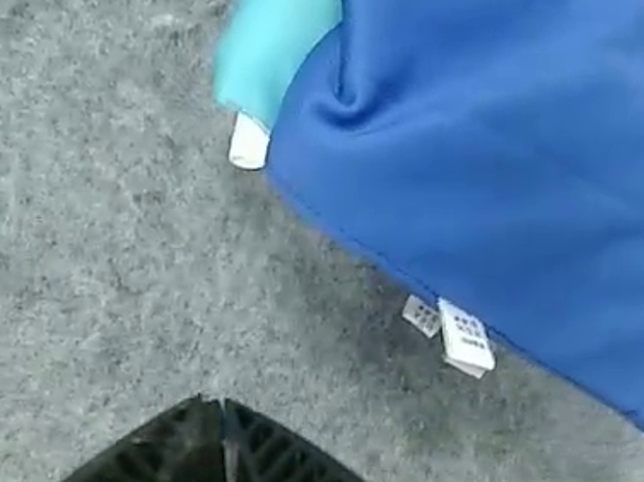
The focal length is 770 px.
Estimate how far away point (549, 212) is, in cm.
20.4
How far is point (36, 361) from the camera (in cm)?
22.9
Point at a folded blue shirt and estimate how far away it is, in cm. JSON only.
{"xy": [552, 125], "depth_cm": 20.1}
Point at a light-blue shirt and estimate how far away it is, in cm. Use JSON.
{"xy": [291, 14], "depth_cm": 20.2}
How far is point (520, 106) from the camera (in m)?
0.199
